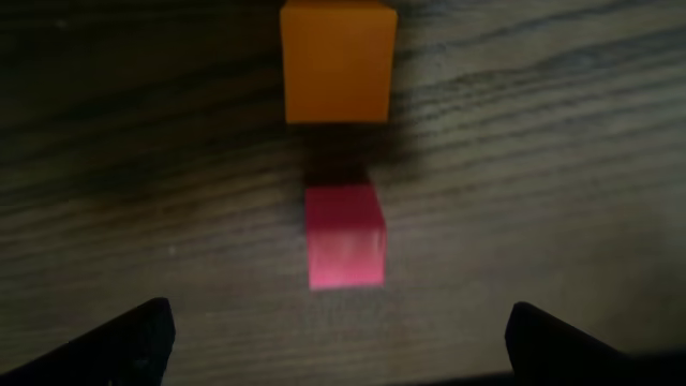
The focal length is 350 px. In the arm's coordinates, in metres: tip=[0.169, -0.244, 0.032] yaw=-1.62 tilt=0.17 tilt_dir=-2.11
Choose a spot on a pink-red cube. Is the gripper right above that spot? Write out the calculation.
Pink-red cube: at (343, 236)
Where the gripper would land: (330, 267)
Gap right in the picture: about 0.004 m
Gap up in the picture: about 0.012 m
Picture right, in the arm's axes = (cos(yaw), sin(yaw)) = (cos(-1.62), sin(-1.62)) = (-0.049, -0.999)
Picture up, in the arm's axes = (-sin(yaw), cos(yaw)) = (0.999, -0.049)
Move = gap right * picture right + gap up * picture up = 0.004 * (-0.049, -0.999) + 0.012 * (0.999, -0.049) = (0.012, -0.005) m
Target = tip + move = (0.169, -0.244) + (0.012, -0.005) = (0.181, -0.249) m
Length of the move = sqrt(0.012^2 + (-0.005)^2) = 0.013 m
Lined up (within 0.02 m)? 0.013 < 0.02, so yes
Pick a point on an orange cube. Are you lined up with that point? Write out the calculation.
Orange cube: at (337, 59)
Where the gripper would land: (330, 267)
Gap right in the picture: about 0.003 m
Gap up in the picture: about 0.066 m
Picture right, in the arm's axes = (cos(yaw), sin(yaw)) = (cos(-1.62), sin(-1.62)) = (-0.049, -0.999)
Picture up, in the arm's axes = (-sin(yaw), cos(yaw)) = (0.999, -0.049)
Move = gap right * picture right + gap up * picture up = 0.003 * (-0.049, -0.999) + 0.066 * (0.999, -0.049) = (0.066, -0.006) m
Target = tip + move = (0.169, -0.244) + (0.066, -0.006) = (0.235, -0.250) m
Length of the move = sqrt(0.066^2 + (-0.006)^2) = 0.066 m
Lined up (within 0.02 m)? 0.066 >= 0.02, so no
